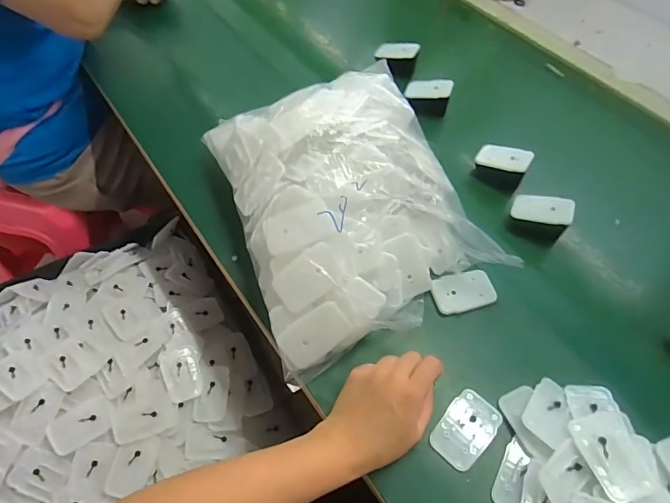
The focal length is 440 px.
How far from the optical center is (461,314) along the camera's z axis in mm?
487

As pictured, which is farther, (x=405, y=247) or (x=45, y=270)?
(x=45, y=270)

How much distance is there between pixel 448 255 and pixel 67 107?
0.66 metres

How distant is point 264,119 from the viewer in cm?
49.9

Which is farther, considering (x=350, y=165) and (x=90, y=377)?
(x=90, y=377)

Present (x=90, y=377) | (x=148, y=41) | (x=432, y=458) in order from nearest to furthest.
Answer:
(x=432, y=458) < (x=90, y=377) < (x=148, y=41)

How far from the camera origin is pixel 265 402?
0.59 meters

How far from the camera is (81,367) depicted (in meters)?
0.55

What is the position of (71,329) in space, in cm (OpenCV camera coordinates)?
(-35.0, 10.4, 58.5)

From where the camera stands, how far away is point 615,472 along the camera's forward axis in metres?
0.38

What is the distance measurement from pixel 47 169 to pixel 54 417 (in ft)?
1.42

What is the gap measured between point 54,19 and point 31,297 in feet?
1.25

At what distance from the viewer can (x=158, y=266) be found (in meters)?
0.68

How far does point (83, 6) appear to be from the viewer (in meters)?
0.57

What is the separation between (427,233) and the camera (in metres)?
0.50

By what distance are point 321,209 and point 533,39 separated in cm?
63.6

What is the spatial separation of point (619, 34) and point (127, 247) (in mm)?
973

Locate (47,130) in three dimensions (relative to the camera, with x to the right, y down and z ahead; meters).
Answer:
(-0.469, -0.198, 0.718)

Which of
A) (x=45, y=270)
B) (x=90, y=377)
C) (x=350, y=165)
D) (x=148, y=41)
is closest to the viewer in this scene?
(x=350, y=165)

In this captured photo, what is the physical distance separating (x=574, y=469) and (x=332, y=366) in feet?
0.76

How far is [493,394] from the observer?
43.4 centimetres

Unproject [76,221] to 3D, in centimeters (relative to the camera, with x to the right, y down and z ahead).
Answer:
(-49.0, -5.6, 83.6)

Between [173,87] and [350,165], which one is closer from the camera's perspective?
[350,165]
